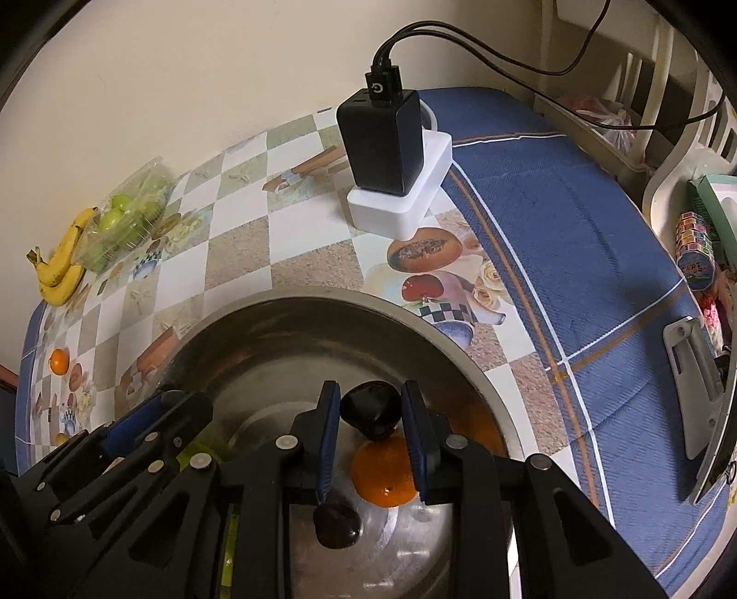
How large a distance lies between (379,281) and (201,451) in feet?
0.528

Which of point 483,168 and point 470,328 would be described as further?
point 483,168

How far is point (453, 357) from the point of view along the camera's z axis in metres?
0.125

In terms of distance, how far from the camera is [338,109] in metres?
0.130

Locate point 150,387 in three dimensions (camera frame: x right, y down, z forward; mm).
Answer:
(-149, 49, 147)

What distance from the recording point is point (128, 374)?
0.194 metres

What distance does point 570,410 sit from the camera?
12.9cm

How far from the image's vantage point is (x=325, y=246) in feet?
0.684

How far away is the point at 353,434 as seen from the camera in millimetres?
149

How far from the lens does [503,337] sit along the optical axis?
15.6 centimetres

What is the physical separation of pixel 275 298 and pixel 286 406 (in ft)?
0.213

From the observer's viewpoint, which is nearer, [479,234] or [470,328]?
[470,328]

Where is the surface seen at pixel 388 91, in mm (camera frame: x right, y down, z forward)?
(11, -120, 115)

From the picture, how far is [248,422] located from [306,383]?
0.156 feet

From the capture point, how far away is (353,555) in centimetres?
11.7

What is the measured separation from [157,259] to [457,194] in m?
0.313

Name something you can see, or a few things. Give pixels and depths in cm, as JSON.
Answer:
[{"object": "bowl", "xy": [323, 309], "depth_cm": 15.5}]

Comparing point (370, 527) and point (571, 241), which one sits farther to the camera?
point (571, 241)
